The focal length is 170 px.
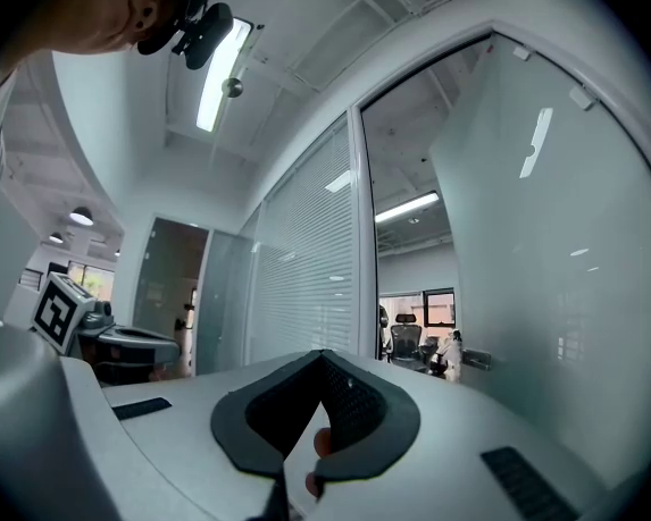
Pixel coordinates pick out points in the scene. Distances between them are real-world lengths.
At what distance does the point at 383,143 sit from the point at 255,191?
6.477 feet

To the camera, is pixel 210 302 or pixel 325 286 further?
pixel 210 302

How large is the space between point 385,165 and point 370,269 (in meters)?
2.805

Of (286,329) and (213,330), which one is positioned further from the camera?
(213,330)

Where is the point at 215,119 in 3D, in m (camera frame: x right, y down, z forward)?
(-1.011, -1.339, 1.173)

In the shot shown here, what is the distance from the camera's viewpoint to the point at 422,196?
2280 mm

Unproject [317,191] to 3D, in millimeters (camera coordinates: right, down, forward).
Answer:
(-40, -367, 872)

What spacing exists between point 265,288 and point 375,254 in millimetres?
855

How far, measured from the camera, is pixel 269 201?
1.483 m

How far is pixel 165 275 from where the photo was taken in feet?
5.801

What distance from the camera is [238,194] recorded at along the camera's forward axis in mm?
2489

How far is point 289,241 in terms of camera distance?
3.262ft

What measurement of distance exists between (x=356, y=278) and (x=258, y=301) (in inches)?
36.07

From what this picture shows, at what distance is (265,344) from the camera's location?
38.56 inches

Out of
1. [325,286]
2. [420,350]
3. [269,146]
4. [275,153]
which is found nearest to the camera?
[325,286]

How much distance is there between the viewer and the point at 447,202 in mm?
877

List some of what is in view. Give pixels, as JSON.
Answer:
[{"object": "handle", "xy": [474, 362]}]

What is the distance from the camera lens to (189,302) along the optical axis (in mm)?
1911
